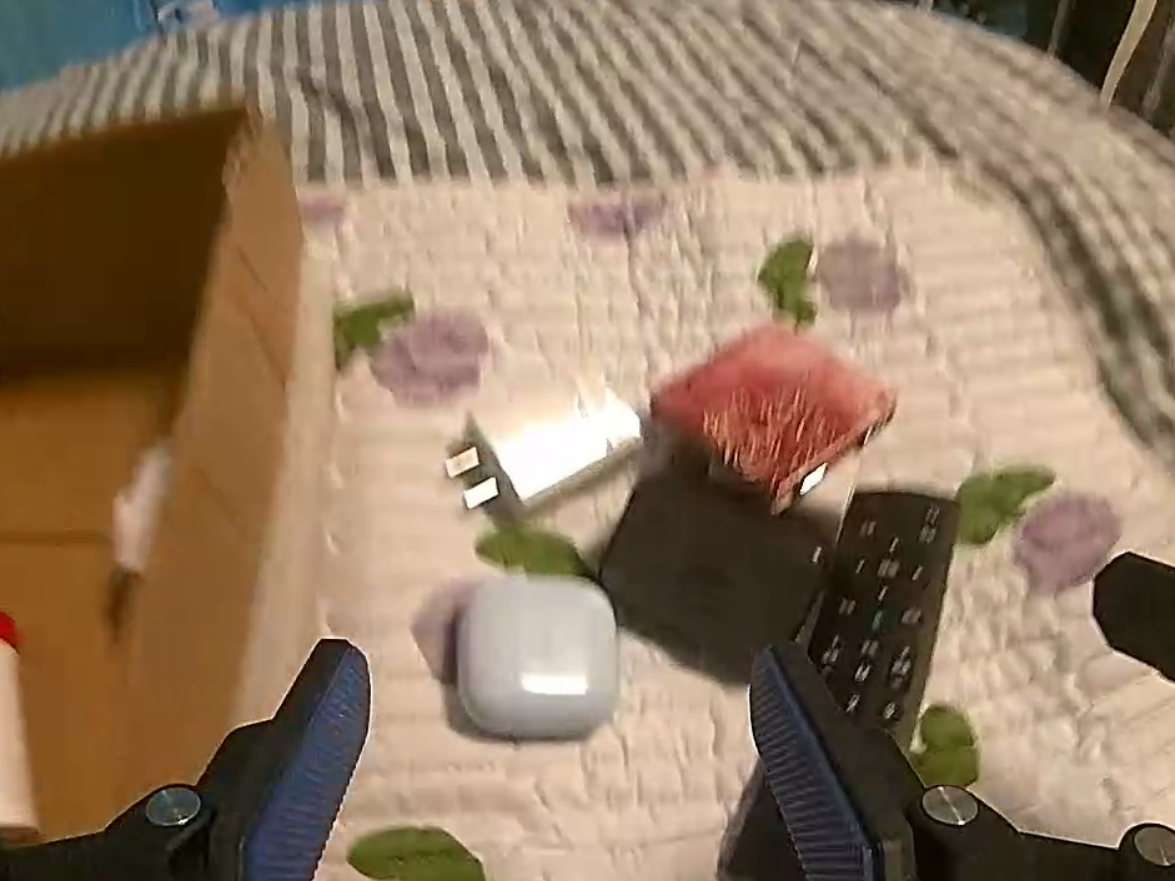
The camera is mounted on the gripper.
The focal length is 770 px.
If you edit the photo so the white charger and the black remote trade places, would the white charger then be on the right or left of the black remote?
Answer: right
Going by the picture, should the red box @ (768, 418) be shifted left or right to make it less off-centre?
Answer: left
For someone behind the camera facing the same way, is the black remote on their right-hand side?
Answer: yes
